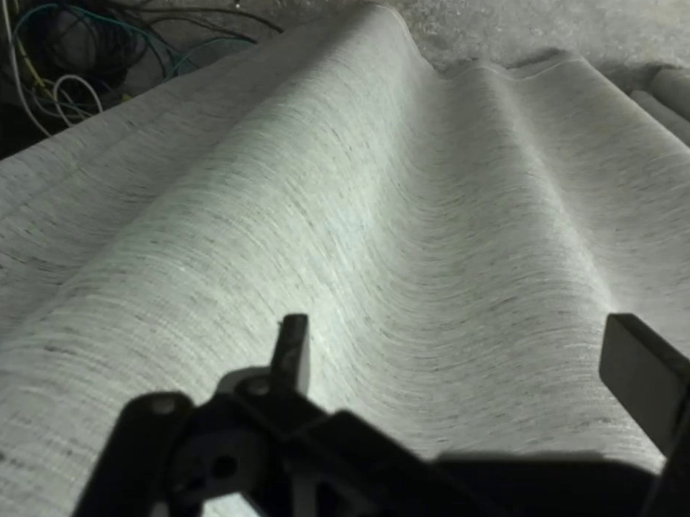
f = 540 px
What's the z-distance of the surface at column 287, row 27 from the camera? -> 1.45m.
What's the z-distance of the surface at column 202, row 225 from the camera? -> 0.27m.
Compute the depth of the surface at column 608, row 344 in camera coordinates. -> 0.16m.
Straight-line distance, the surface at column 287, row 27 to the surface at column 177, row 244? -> 1.34m.
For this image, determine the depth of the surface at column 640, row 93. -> 1.41m.
